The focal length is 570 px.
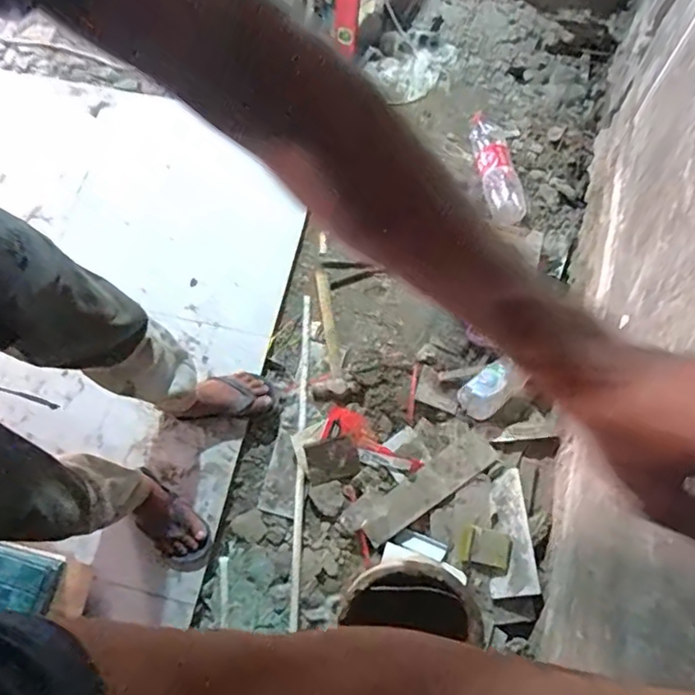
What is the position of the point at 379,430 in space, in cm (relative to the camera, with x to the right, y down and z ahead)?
(7.4, 19.1, 129.8)

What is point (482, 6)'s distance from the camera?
5.326 feet

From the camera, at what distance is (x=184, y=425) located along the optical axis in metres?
1.30

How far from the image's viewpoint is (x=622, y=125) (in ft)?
4.42

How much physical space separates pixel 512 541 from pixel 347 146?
3.553 feet

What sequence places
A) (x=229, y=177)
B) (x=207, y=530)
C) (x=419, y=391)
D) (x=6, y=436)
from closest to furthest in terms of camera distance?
1. (x=6, y=436)
2. (x=207, y=530)
3. (x=419, y=391)
4. (x=229, y=177)

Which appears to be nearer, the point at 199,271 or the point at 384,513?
the point at 384,513

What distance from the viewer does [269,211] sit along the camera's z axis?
4.855 ft

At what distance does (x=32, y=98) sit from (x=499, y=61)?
135.5 centimetres

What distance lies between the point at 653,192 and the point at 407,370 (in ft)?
2.05

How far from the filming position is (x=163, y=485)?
4.088ft

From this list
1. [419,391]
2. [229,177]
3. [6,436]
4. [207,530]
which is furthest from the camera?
[229,177]

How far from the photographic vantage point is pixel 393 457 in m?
1.28

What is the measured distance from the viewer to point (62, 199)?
4.940 ft

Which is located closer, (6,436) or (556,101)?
(6,436)

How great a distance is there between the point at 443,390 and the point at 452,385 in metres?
0.03

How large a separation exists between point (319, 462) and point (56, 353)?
0.64 m

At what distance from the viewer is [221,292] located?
4.598 feet

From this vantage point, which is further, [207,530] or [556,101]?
[556,101]

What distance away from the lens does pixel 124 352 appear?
861 millimetres

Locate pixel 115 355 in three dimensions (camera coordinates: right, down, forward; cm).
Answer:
(-35.1, 1.2, 85.7)

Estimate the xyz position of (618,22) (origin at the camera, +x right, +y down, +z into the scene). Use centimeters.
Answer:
(75.4, -90.5, 158.0)

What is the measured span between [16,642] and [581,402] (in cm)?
26.6
